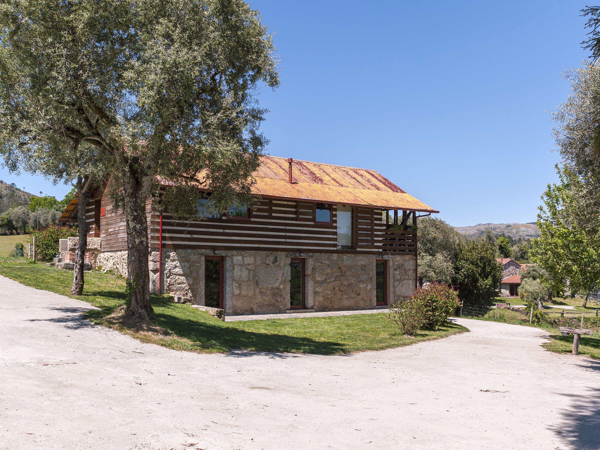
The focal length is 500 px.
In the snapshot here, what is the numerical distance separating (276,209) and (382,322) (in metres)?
7.53

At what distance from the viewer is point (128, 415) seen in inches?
245

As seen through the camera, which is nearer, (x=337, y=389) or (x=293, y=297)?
(x=337, y=389)

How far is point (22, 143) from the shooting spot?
12712 millimetres

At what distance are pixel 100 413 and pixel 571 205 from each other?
13.2m

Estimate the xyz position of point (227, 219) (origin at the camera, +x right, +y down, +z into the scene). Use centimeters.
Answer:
(-320, -24, 2243)

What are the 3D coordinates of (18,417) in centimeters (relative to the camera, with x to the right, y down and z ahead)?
(-318, 219, 573)

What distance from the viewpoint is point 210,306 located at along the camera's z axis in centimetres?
2224

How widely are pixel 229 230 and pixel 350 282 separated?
7.44 meters

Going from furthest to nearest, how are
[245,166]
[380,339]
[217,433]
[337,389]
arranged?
[380,339], [245,166], [337,389], [217,433]

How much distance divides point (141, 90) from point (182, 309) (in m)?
8.99

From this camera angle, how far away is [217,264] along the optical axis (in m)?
22.6

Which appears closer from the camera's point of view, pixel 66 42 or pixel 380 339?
pixel 66 42

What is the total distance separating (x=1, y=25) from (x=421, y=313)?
1553 cm

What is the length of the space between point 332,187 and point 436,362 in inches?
632

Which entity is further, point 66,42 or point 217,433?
point 66,42

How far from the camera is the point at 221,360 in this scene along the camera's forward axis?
35.3 ft

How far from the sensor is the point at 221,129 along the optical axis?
1288 cm

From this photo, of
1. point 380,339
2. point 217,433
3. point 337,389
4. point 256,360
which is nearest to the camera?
point 217,433

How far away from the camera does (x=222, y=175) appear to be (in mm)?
13216

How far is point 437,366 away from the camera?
11.6 m

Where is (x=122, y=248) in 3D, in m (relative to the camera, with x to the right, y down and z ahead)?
(-7.84, 1.06, 22.49)

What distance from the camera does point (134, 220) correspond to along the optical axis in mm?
13164
